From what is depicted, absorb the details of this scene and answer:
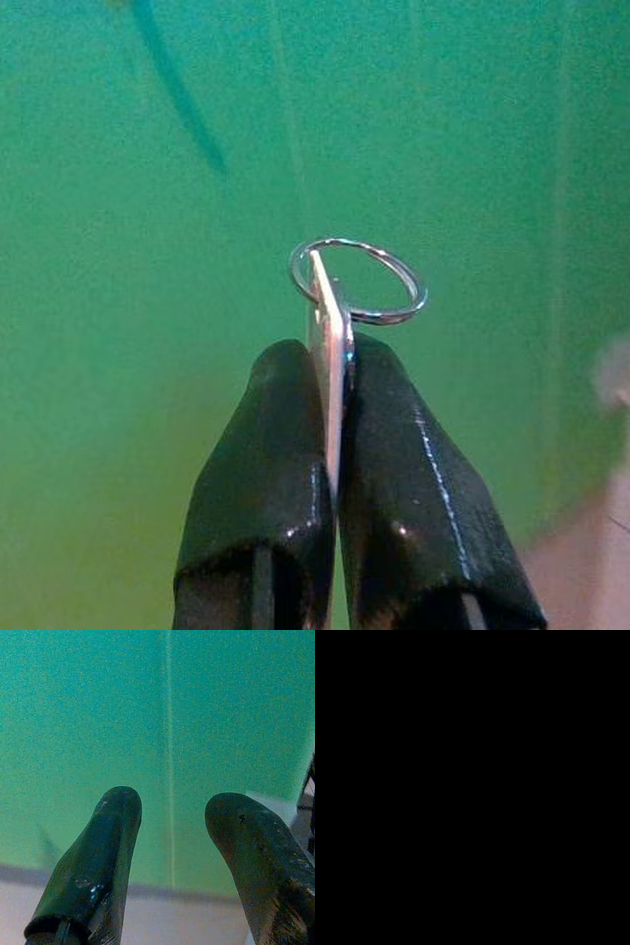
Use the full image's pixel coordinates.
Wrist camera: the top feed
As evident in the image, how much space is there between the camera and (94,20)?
0.122 meters

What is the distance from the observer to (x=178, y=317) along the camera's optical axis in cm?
15.7

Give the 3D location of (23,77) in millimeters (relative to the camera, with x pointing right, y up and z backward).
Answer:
(-67, 55, -118)

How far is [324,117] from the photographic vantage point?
0.524 ft

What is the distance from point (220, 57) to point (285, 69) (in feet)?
0.064

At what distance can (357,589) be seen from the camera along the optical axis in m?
0.065

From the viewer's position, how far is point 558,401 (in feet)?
0.946

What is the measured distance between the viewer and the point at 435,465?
64 mm

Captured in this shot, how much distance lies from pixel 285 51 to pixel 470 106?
7.5 cm

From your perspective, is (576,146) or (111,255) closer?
(111,255)

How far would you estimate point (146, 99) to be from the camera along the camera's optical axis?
133 millimetres

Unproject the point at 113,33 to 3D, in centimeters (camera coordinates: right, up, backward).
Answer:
(-4.8, 6.8, -12.5)

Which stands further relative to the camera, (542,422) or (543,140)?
(542,422)

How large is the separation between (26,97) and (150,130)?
0.030 metres

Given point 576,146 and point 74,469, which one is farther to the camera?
point 576,146

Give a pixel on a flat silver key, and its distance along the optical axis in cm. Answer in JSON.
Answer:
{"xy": [327, 328], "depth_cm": 8.0}

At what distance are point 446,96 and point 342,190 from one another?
50 millimetres

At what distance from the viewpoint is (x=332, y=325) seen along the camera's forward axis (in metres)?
0.079
